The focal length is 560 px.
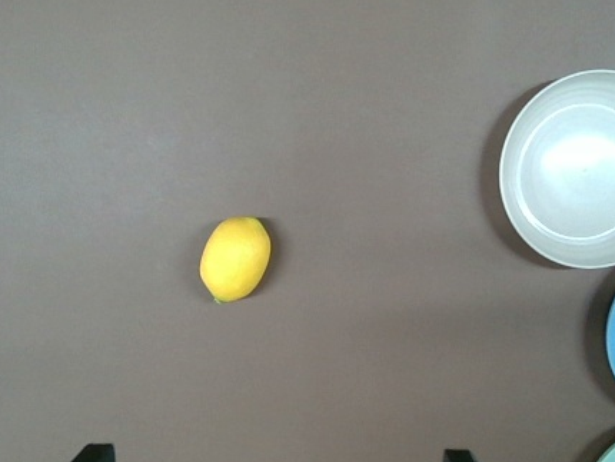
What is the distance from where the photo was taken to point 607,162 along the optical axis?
572mm

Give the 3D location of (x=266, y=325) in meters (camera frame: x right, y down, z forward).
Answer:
(-0.043, 0.101, 0.585)

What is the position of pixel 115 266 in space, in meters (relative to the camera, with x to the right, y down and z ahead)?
(-0.201, 0.038, 0.579)

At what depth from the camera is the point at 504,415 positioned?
23.40 inches

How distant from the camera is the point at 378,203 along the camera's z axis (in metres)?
0.579

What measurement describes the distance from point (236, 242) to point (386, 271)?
164 millimetres

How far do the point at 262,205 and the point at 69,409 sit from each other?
30.4cm

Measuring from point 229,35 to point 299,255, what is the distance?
232 millimetres

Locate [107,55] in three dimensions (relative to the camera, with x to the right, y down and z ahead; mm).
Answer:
(-199, -175, 566)

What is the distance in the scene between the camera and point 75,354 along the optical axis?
1.915 feet

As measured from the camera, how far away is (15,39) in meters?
0.564

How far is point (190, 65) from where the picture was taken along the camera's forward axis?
1.863ft

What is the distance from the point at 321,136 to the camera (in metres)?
0.574

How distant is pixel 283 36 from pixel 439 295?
1.019 feet

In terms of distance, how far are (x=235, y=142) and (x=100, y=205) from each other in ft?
0.502

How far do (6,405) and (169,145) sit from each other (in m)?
0.331

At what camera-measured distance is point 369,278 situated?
58.4 cm

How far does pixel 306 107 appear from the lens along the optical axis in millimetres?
572
